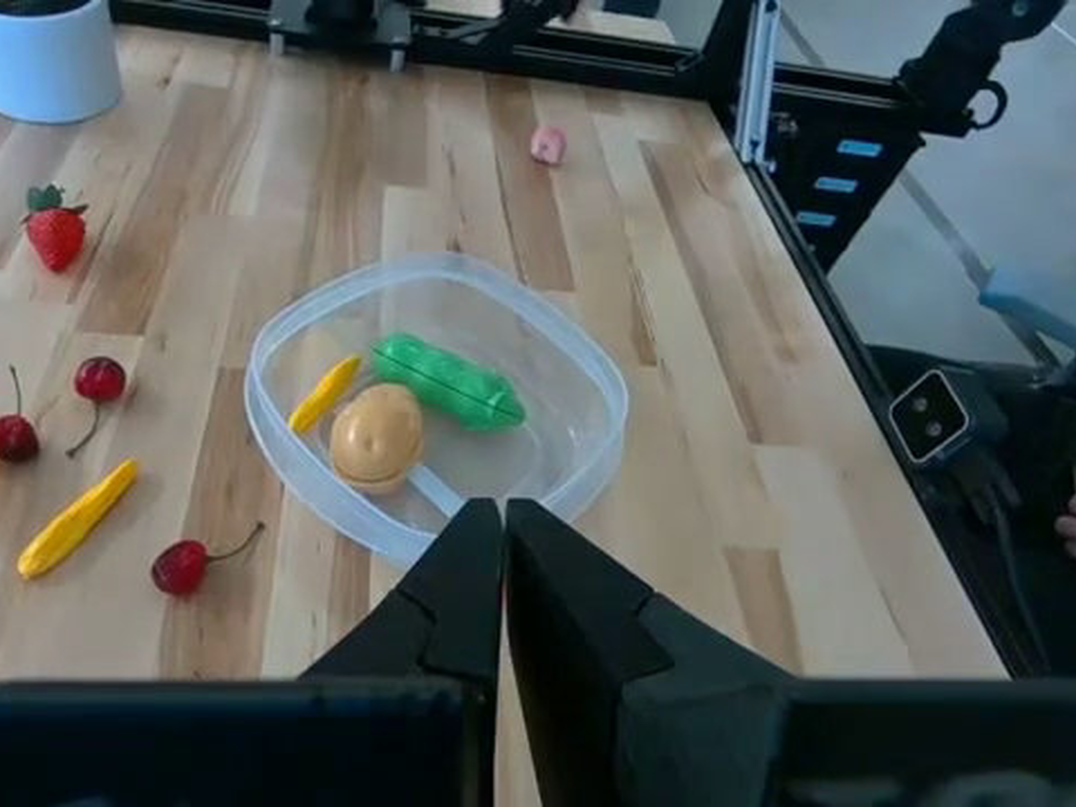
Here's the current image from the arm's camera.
Operator: Could you tell me how far apart the green pepper at (447, 382) and the strawberry at (57, 232) really are? Roughly is fine.
Robot: 248 millimeters
Operator: Set the gripper width for the green pepper: how wide is it? Roughly is fine.
Robot: 30 millimeters
Operator: Which sits in front relative to the camera, the tan potato or the strawberry?
Robot: The tan potato
Operator: In this image, is the tan potato narrower than 30 millimeters? Reply YES or NO.
Robot: NO
Operator: Next: overall length of the green pepper. Roughly is fine.
Robot: 89 millimeters
